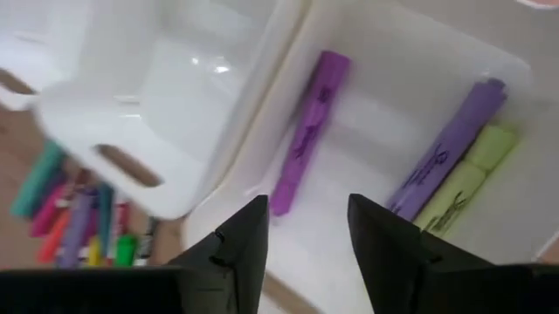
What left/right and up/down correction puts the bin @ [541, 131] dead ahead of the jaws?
0.137 m right; 0.012 m up
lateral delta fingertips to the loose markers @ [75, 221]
0.229 m left
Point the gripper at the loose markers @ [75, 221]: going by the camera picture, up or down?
Down
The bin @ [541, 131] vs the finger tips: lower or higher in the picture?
Higher
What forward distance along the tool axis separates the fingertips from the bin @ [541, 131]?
Roughly 0.063 m
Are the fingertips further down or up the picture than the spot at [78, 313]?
Up
